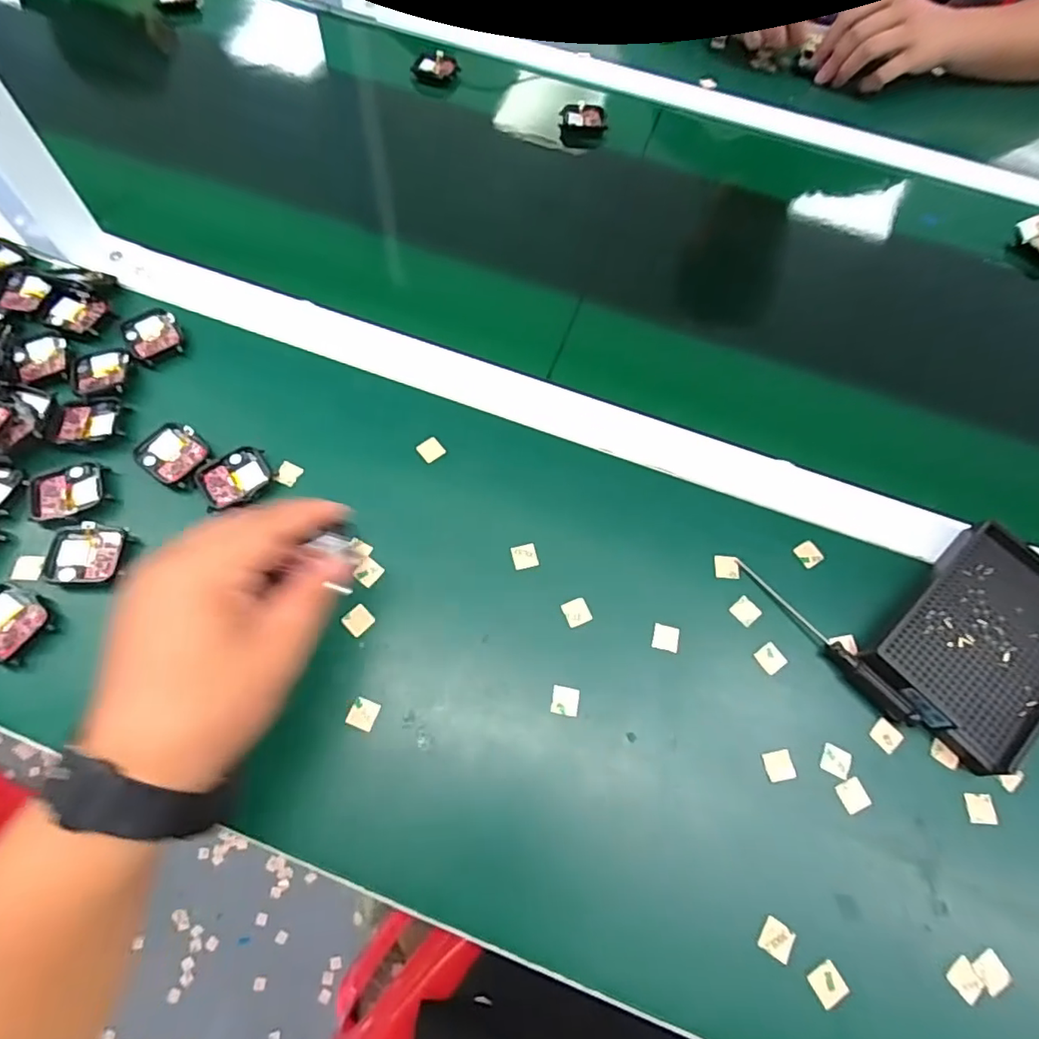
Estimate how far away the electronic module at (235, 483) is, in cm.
37.4
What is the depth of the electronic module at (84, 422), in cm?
38.0
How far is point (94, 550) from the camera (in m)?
0.34
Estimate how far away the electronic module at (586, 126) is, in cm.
58.2
